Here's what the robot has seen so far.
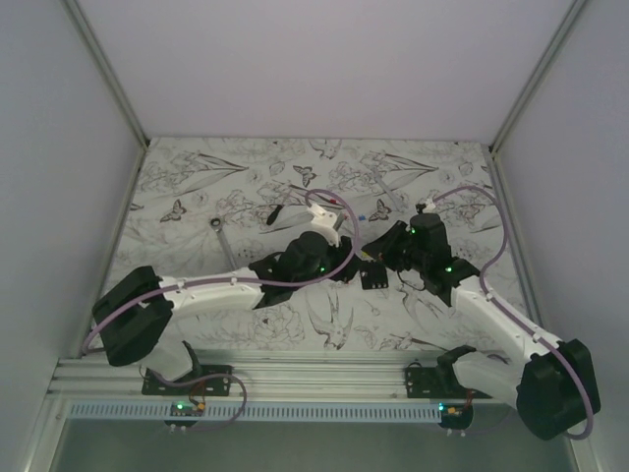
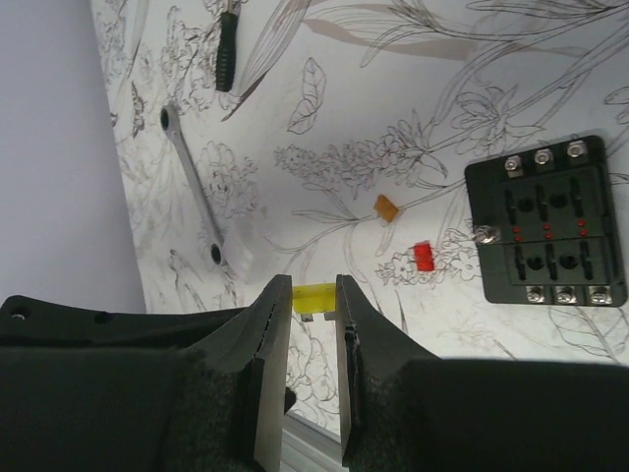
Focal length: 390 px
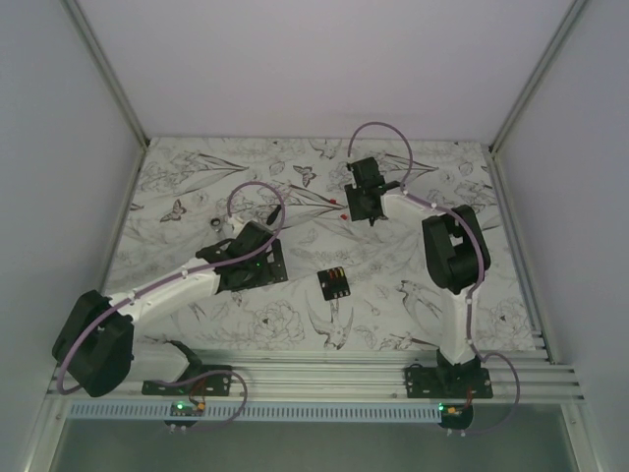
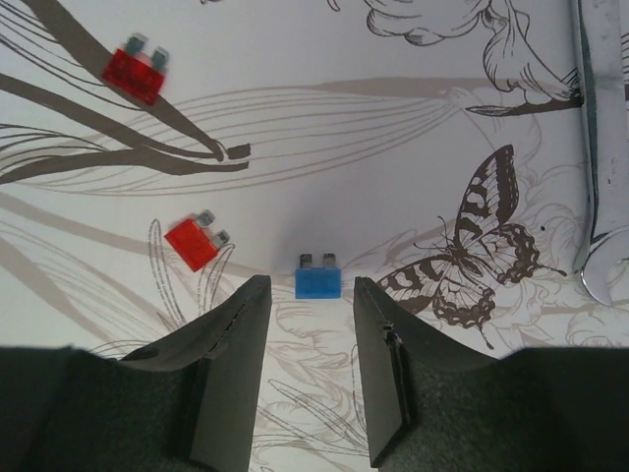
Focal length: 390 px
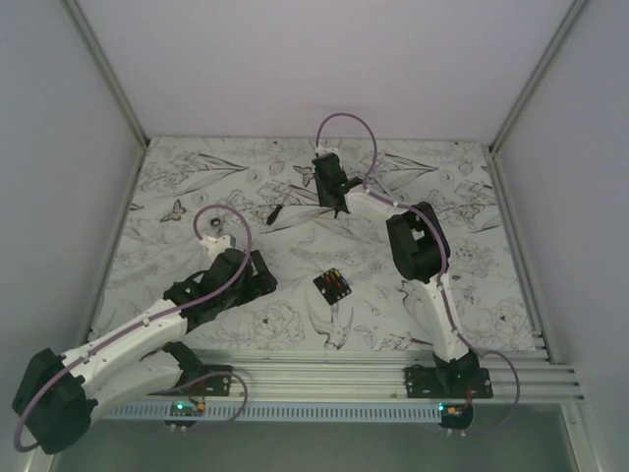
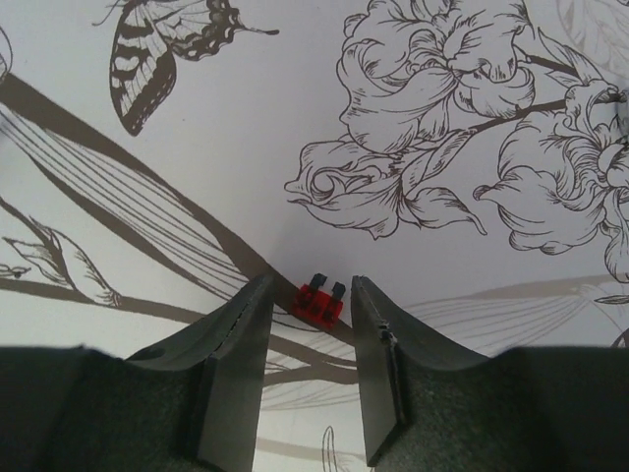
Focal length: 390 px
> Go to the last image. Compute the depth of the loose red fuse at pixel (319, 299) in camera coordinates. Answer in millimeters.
154 millimeters.
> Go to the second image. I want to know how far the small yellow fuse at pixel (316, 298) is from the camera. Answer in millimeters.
149 millimeters.
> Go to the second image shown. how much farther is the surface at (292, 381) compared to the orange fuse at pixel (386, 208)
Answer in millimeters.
138 millimeters.
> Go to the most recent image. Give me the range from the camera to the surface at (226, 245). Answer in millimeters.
150 millimeters.
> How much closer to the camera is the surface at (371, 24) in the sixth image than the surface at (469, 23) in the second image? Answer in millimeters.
72 millimeters.
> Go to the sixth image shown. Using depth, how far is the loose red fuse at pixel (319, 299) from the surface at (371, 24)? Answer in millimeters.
110 millimeters.
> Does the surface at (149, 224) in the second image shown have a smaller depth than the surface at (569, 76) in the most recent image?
No.
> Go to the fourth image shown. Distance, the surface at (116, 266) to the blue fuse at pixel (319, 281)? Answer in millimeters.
83 millimeters.
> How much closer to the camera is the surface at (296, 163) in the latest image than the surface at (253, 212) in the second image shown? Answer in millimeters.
270 millimeters.
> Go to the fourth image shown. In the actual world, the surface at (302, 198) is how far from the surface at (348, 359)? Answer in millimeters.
76 millimeters.
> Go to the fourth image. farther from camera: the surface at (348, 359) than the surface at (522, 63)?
Yes.
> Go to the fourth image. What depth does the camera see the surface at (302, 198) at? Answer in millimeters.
153 millimeters.
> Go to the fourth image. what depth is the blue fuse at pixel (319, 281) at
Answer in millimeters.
160 millimeters.
